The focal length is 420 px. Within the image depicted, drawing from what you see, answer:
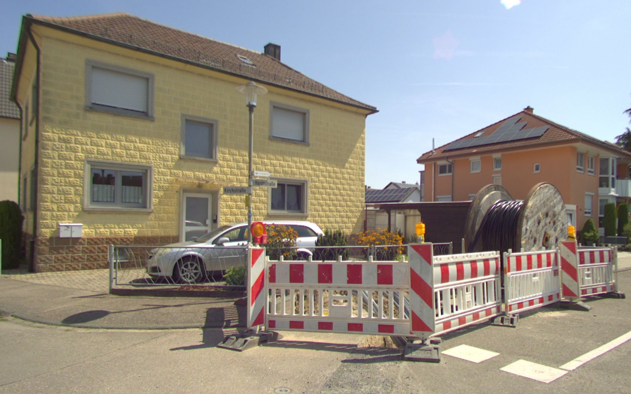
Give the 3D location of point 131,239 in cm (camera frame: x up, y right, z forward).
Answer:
(-129, -569, 1312)

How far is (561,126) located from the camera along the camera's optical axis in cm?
2824

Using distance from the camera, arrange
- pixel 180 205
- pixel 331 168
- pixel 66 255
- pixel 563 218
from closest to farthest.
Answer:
1. pixel 563 218
2. pixel 66 255
3. pixel 180 205
4. pixel 331 168

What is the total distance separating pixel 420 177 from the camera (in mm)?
39929

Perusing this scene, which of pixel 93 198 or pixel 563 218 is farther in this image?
pixel 93 198

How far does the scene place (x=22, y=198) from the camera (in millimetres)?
17930

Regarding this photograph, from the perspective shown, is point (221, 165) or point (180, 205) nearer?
point (180, 205)

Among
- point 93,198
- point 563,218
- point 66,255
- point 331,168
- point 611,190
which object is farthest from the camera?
point 611,190

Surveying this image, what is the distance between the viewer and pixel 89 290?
9243 millimetres

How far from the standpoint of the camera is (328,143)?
18068mm

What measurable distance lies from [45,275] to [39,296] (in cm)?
345

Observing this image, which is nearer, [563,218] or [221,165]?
[563,218]

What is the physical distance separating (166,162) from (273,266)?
9.46 meters

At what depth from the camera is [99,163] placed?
41.8 ft

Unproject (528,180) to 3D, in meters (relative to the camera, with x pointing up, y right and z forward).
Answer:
(1.16, 14.88, 28.48)

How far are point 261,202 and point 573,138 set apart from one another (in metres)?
20.8

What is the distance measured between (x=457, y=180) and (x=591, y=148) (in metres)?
9.41

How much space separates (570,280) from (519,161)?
78.4 ft

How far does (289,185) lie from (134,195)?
5918 mm

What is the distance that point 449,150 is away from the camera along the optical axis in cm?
3403

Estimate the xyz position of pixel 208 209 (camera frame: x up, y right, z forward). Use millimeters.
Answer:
(-456, -3792, 15002)

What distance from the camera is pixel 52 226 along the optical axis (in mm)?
11988

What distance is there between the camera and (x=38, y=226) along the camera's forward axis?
38.8 ft
